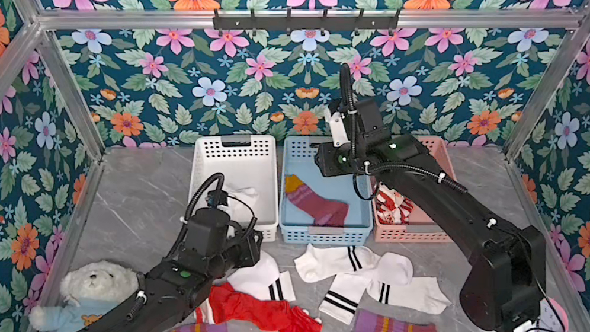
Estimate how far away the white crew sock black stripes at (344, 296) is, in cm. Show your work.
Edges: (333, 318), (356, 273)
Actual size ~ 11.1 cm
Apparent size = sqrt((356 - 333)**2 + (318 - 273)**2) = 51 px
Focal length ~ 430 px
Depth = focal length * actual size / apparent size = 430 * 11.1 / 51 = 93.6 cm
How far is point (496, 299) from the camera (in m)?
0.54
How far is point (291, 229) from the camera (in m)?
0.98
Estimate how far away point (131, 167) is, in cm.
119.0
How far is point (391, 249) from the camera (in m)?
1.01
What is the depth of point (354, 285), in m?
0.96
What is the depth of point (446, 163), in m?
1.09
